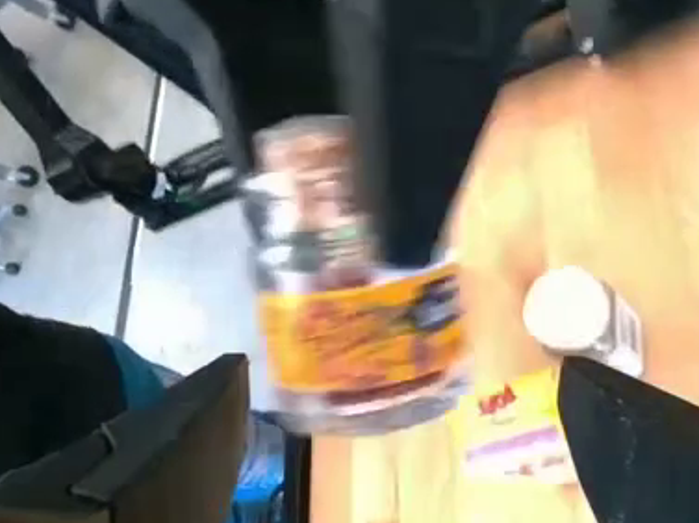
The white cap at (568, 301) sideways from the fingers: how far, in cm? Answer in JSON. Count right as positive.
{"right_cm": 11.0}

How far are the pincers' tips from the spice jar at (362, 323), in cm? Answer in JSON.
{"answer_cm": 1.4}

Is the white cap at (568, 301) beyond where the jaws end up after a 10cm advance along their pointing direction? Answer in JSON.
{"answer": true}

